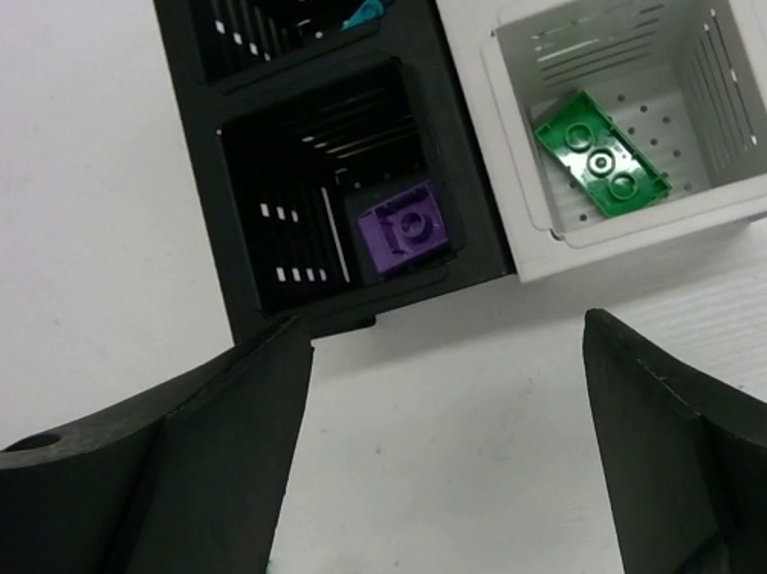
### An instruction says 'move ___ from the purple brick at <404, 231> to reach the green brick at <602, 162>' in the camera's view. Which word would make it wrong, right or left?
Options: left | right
left

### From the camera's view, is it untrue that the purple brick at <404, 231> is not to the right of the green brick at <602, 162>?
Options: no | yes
no

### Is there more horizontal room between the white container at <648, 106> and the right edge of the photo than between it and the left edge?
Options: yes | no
no

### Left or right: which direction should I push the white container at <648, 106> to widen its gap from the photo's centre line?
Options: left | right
right

